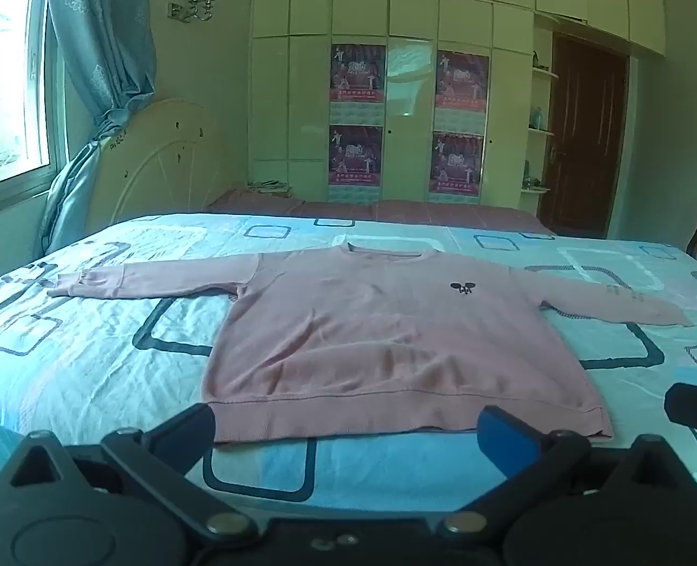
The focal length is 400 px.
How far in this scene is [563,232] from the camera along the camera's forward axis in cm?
349.1

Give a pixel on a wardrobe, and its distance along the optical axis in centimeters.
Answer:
(412, 27), 248.5 centimeters

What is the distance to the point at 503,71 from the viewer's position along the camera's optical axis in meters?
2.566

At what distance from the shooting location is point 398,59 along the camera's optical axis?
2.604 m

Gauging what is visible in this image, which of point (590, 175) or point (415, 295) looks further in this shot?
point (590, 175)

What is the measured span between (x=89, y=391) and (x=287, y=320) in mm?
293

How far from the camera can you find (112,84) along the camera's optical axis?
1103 mm

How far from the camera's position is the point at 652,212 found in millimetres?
2788

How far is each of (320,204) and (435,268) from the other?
182.8 cm

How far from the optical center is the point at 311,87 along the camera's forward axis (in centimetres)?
272.9

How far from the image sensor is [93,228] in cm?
117.8

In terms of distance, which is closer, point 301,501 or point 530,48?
point 301,501

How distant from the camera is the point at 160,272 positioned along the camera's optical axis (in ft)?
2.351

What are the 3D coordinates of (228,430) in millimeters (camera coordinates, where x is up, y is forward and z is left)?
(-143, 362, 117)

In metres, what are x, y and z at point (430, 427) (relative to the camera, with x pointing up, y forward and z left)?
(-0.145, 0.382, -0.083)

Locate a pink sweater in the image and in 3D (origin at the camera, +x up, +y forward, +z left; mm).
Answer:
(385, 335), at (-71, 543, -51)

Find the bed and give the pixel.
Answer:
(88,346)

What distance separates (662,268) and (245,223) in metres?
1.153

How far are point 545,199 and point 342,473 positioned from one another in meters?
3.667

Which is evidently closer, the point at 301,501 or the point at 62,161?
the point at 301,501
